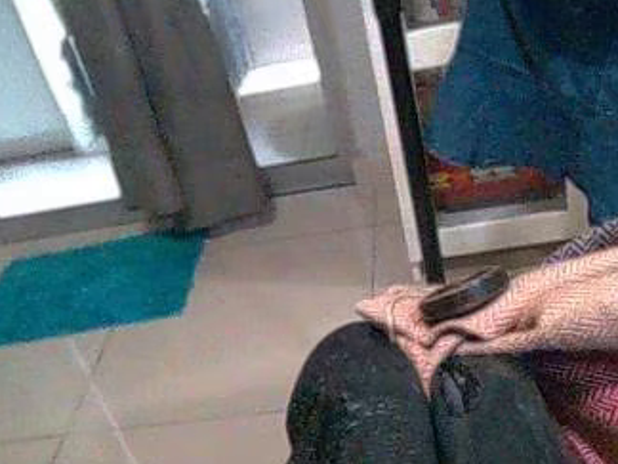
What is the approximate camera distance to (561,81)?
2.578ft

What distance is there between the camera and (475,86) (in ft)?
2.773

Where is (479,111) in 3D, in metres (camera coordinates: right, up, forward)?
(0.186, 0.130, 0.851)

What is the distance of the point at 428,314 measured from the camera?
85mm

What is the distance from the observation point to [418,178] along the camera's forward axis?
2.658 ft

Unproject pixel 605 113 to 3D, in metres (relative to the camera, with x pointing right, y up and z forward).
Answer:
(0.291, 0.116, 0.760)

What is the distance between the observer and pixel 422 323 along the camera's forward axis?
0.084 metres

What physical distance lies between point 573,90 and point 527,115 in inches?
2.61

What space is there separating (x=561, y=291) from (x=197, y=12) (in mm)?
1454

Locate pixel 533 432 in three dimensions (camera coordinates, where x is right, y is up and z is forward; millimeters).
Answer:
(20, -18, 67)

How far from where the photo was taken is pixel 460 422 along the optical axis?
7.0 centimetres

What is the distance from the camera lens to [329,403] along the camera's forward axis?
0.071m

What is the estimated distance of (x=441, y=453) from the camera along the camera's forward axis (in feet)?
0.220

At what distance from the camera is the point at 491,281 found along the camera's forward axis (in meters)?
0.087
